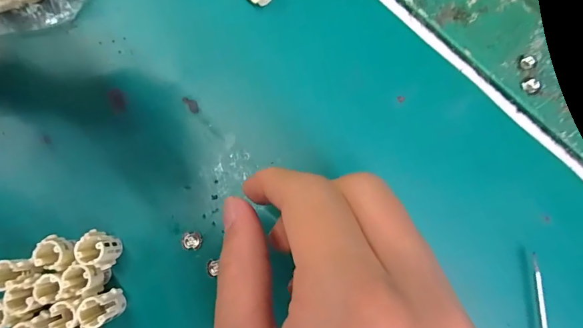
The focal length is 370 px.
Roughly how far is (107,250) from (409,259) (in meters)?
0.15

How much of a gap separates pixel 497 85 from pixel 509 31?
33mm

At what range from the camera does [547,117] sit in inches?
7.99

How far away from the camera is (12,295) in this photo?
182mm

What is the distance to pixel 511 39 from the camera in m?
0.21

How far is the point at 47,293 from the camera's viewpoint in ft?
0.60

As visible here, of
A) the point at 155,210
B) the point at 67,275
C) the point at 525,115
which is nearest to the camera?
the point at 67,275

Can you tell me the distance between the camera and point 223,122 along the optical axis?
0.24m

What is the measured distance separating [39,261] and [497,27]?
274mm

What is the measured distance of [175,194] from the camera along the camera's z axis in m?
0.24

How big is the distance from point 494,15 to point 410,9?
47 mm

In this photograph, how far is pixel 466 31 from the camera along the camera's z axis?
0.701 feet

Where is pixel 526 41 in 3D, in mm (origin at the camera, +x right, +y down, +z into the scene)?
(132, -69, 209)

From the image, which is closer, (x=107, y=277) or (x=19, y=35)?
(x=107, y=277)

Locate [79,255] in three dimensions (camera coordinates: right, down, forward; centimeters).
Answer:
(-10.4, 4.5, 18.3)

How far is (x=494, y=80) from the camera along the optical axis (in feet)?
0.68

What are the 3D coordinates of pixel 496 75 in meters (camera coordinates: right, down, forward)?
(0.115, -0.049, 0.208)

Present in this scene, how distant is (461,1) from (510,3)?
0.092ft

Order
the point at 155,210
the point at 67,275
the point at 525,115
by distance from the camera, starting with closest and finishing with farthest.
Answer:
the point at 67,275, the point at 525,115, the point at 155,210

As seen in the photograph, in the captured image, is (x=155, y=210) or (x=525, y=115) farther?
(x=155, y=210)

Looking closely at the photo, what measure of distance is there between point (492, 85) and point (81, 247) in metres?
0.23

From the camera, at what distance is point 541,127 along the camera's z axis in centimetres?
20.5
